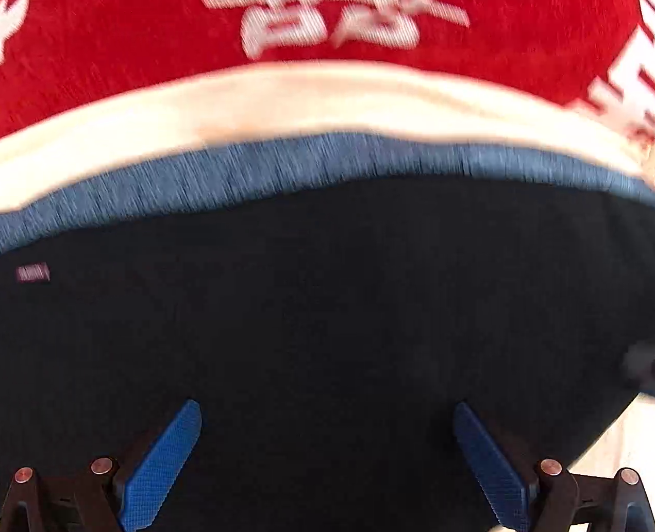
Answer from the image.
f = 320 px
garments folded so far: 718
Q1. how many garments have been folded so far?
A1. 718 garments

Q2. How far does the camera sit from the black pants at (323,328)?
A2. The depth is 13.6 centimeters.

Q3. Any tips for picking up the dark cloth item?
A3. Pinch a fold of the fabric near an edge and lift slowly so it doesn't slip or snag.

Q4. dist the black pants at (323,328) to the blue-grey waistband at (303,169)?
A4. Roughly 9.1 centimeters.

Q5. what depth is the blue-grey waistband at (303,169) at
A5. 17.4 centimeters from the camera.

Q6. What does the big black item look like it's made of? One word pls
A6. Fabric

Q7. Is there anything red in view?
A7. Yes, there's a red textile with pale markings at the top.

